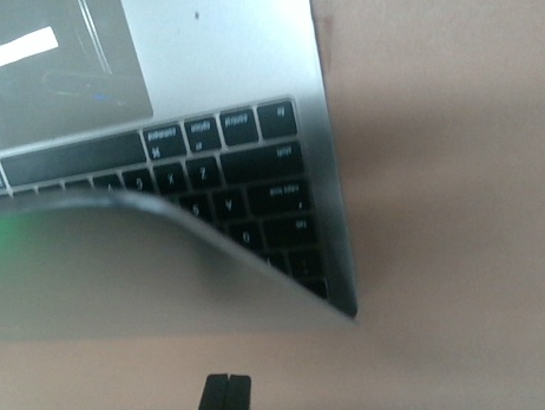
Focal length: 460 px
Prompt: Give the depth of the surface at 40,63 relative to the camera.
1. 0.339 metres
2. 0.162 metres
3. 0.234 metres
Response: 3

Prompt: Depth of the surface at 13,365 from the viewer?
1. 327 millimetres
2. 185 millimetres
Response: 1

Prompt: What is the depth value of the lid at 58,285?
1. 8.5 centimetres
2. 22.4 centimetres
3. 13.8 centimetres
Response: 2

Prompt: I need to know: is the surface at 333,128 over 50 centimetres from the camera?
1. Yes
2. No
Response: 2

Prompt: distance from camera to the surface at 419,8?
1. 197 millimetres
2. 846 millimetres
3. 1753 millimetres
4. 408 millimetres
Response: 1

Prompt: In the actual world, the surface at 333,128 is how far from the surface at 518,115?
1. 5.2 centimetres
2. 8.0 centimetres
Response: 2

